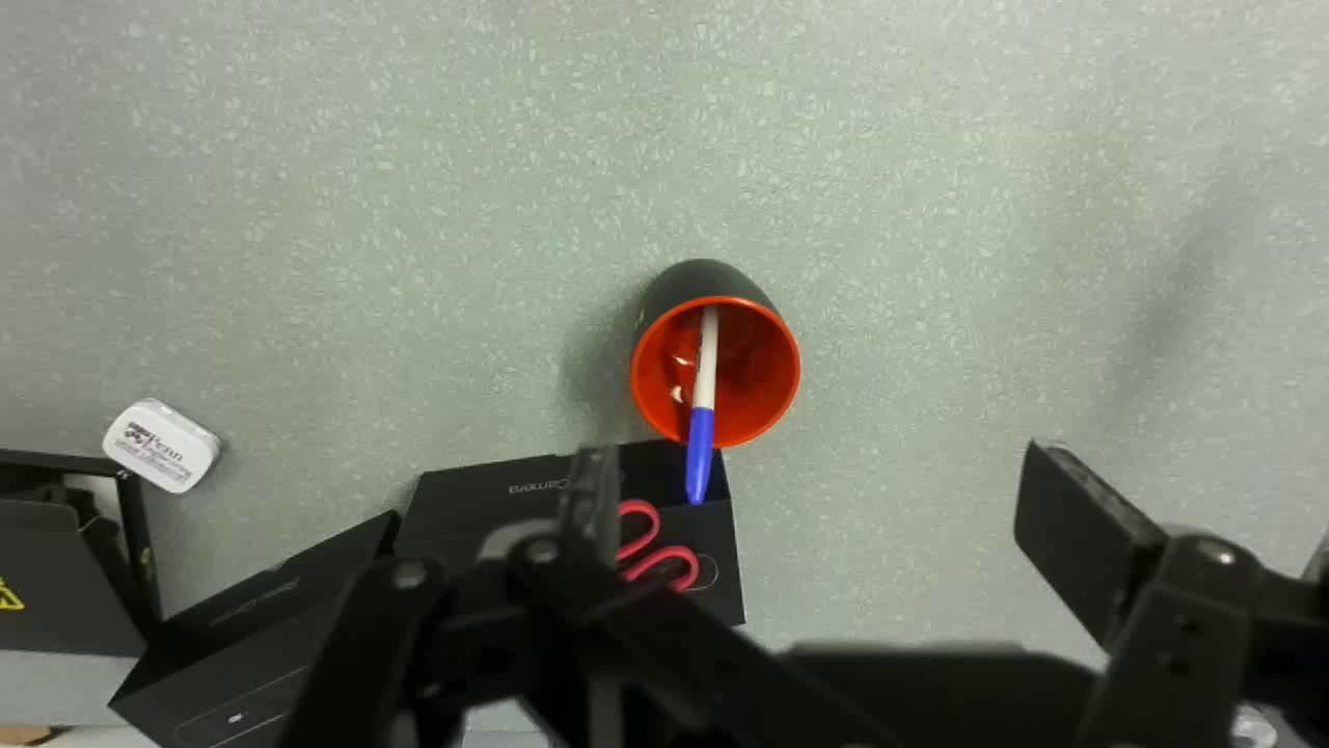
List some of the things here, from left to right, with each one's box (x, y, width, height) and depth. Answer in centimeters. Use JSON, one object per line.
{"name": "black cardboard box", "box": [0, 450, 158, 275], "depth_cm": 51.4}
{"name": "white eraser", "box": [102, 398, 119, 95], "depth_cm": 48.9}
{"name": "black cardboard box", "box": [111, 512, 287, 236], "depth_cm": 49.4}
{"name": "black cardboard box", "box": [397, 440, 347, 185], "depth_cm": 47.5}
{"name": "red scissors", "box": [616, 499, 84, 93], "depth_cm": 45.8}
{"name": "black and orange cup", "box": [629, 260, 172, 189], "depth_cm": 44.1}
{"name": "blue and white marker", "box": [685, 305, 33, 200], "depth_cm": 39.9}

